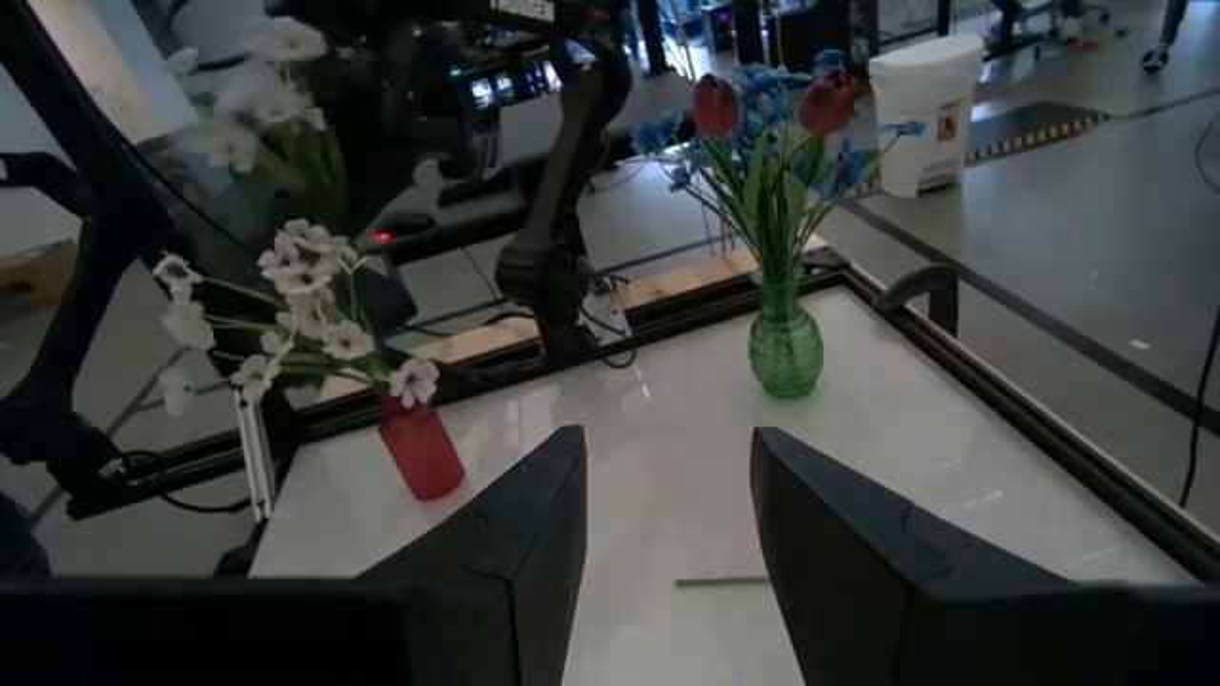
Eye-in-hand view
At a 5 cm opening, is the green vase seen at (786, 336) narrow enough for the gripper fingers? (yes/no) No
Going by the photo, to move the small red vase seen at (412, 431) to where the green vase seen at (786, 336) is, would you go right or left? Right
